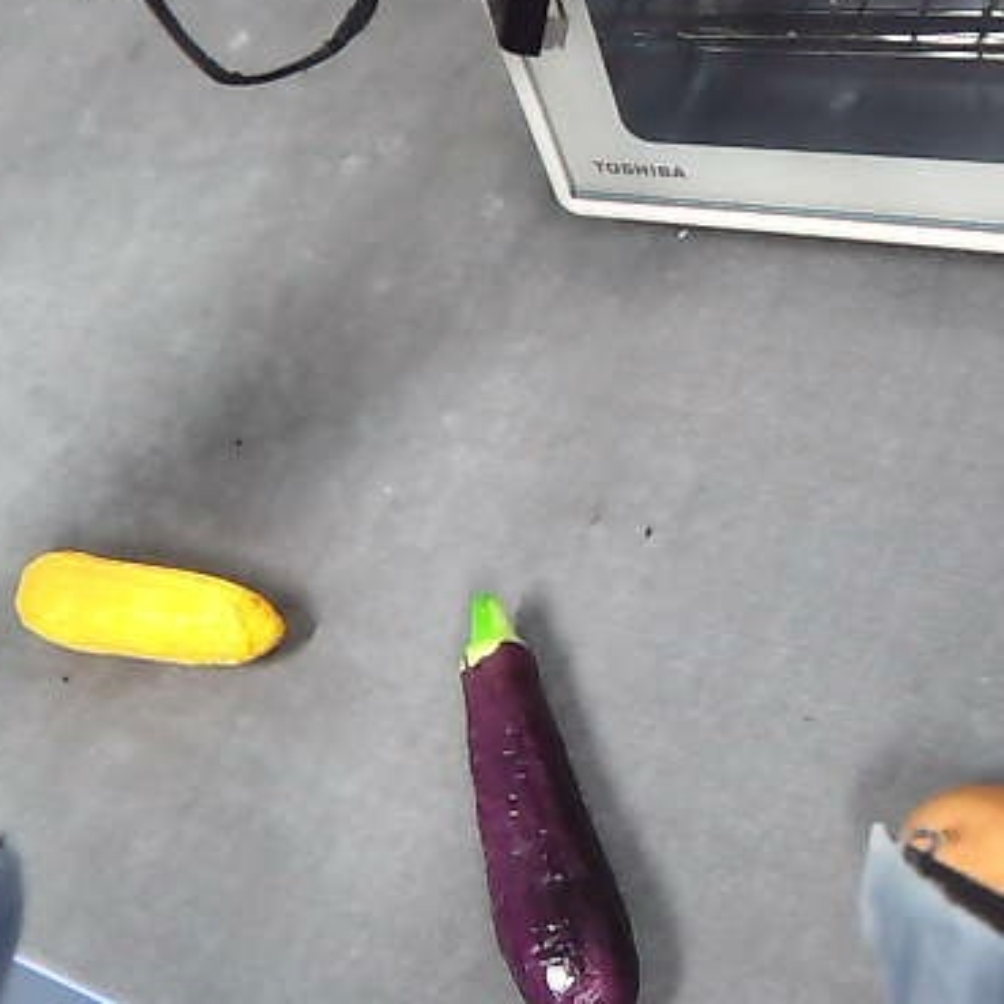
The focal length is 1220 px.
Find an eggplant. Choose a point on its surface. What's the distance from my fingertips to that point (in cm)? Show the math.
Where the fingertips would meet: pixel (458, 867), depth ≈ 13.4 cm
Eggplant: pixel (561, 921), depth ≈ 40.8 cm
Forward = object depth − fingertip depth = 40.8 − 13.4 = 27.4 cm
Right of the fingertips ≈ 3.4 cm
Down from the fingertips ≈ 7.1 cm
Distance = √(forward² + right² + down²) = √(27.4² + 3.4² + 7.1²) = 28.5 cm
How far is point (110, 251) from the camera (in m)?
0.68
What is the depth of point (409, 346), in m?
0.58
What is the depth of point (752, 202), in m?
0.50
